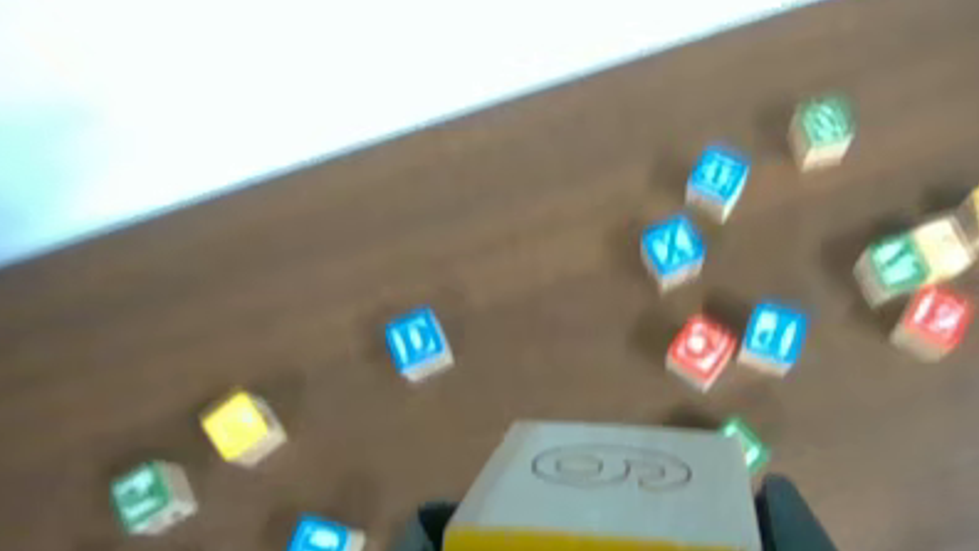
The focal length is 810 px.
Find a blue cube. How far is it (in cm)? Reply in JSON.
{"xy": [416, 339], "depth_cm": 49.2}
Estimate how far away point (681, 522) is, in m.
0.08
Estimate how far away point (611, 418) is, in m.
0.50
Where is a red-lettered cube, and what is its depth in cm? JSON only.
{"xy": [933, 327], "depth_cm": 47.1}
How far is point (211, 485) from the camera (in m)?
0.50
